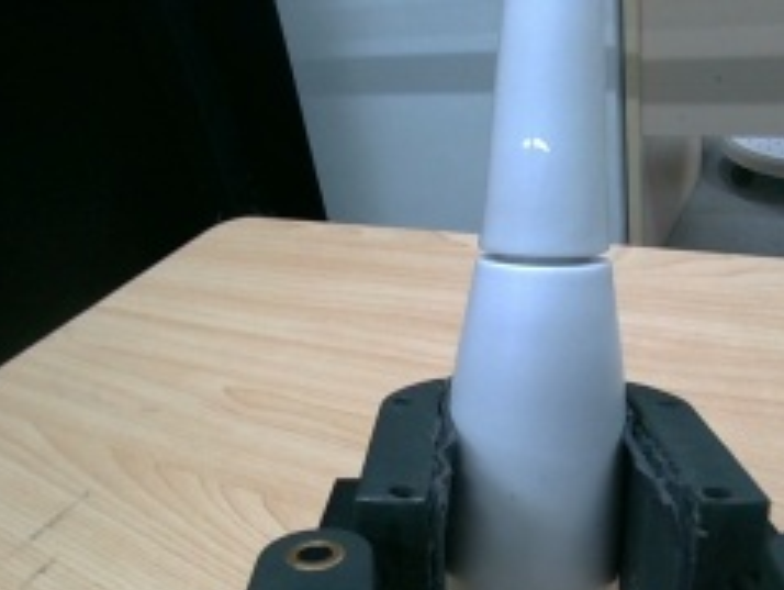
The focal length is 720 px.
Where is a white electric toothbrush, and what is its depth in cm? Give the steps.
Position in the image: (532, 410)
Edges: (453, 393), (624, 398)
Span in the image = sqrt((624 - 453)^2 + (398 - 393)^2) = 171 px
Real span ≈ 2.2 cm
Depth = focal length * real span / span in the image = 720 * 2.2 / 171 = 9.3 cm
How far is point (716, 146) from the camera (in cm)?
179.4
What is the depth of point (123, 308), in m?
0.449
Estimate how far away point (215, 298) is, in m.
0.441
